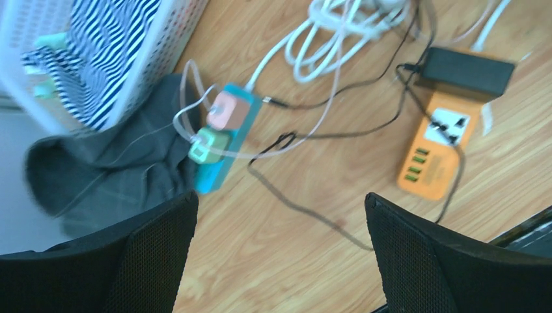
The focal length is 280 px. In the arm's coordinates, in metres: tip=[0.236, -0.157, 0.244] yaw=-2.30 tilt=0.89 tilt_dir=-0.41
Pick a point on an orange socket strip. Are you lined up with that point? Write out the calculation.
Orange socket strip: pixel (430, 165)
Spot straight below the gripper: (344, 168)
Offset right in the image ≈ 0.095 m
Offset up in the image ≈ 0.009 m
Image right, in the arm's axes = (cos(yaw), sin(yaw)) = (cos(-2.30), sin(-2.30)) = (-0.666, -0.746)
Image up, in the arm's axes = (-sin(yaw), cos(yaw)) = (0.746, -0.666)
Move = offset right · image right + offset up · image up = 0.095 · (-0.666, -0.746) + 0.009 · (0.746, -0.666) = (-0.057, -0.077) m
Goal = tip + move = (0.236, -0.157) + (-0.057, -0.077) = (0.179, -0.234) m
Distance to move = √((-0.057)² + (-0.077)²) = 0.096 m
Lined up (within 0.02 m)? 0.096 ≥ 0.02, so no
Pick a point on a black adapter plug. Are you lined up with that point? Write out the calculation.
Black adapter plug: pixel (470, 76)
Spot straight below the gripper: (344, 168)
Offset right in the image ≈ 0.118 m
Offset up in the image ≈ 0.090 m
Image right, in the arm's axes = (cos(yaw), sin(yaw)) = (cos(-2.30), sin(-2.30)) = (-0.666, -0.746)
Image up, in the arm's axes = (-sin(yaw), cos(yaw)) = (0.746, -0.666)
Move = offset right · image right + offset up · image up = 0.118 · (-0.666, -0.746) + 0.090 · (0.746, -0.666) = (-0.011, -0.148) m
Goal = tip + move = (0.236, -0.157) + (-0.011, -0.148) = (0.225, -0.305) m
Distance to move = √((-0.011)² + (-0.148)²) = 0.148 m
Lined up (within 0.02 m)? 0.148 ≥ 0.02, so no
